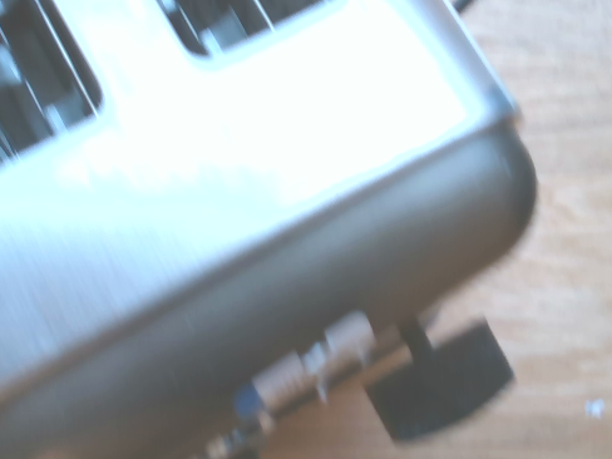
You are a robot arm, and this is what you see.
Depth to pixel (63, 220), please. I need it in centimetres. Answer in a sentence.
The depth is 14.3 centimetres.
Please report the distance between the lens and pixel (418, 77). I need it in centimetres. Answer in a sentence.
That's 15.5 centimetres.
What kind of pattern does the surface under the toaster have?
It has a light brown wood-grain pattern.
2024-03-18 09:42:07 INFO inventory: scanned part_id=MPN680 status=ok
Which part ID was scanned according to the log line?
MPN680
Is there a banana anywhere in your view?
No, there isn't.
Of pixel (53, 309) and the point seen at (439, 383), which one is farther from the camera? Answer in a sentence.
It would be the point seen at (439, 383).
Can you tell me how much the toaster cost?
I can't tell its price from what I see.
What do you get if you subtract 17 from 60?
43
